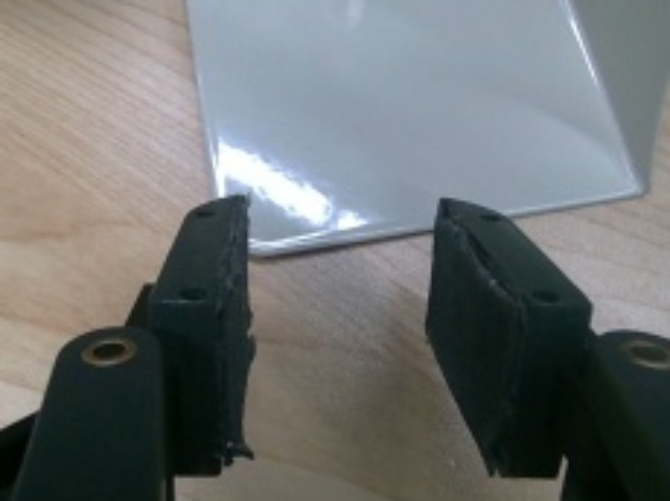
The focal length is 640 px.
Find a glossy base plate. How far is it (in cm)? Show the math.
Pixel: (438, 21)
Edge pixels: (199, 66), (668, 66)
Apparent size = 668 − 199 = 469 px
Physical size ≈ 10.3 cm
Depth = focal length × physical size / apparent size = 640 × 10.3 / 469 = 14.1 cm
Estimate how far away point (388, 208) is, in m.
0.129
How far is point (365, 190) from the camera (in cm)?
13.0
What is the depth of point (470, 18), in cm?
14.4
